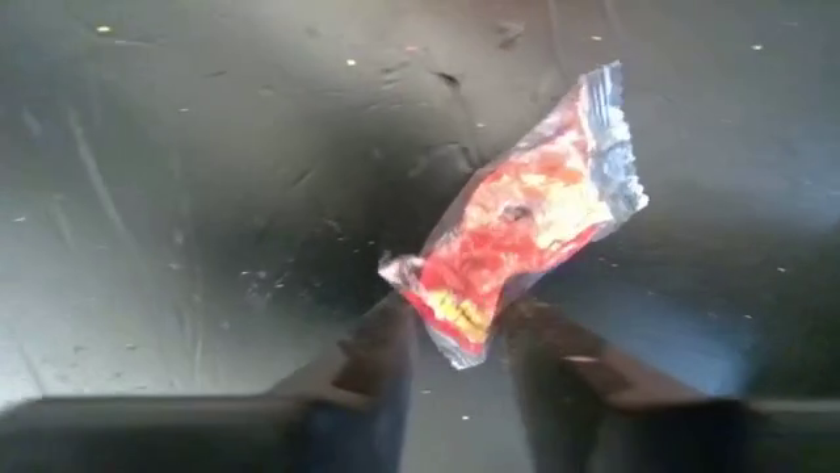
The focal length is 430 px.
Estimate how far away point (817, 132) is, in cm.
10.3
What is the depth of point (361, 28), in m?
0.089
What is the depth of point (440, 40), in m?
0.091
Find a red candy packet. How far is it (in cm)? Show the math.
Position in the image: (555, 195)
Edge pixels: (424, 320), (626, 126)
Apparent size = sqrt((626 - 424)**2 + (320 - 126)**2) = 280 px
Actual size ~ 6.3 cm
Depth = focal length * actual size / apparent size = 430 * 6.3 / 280 = 9.7 cm
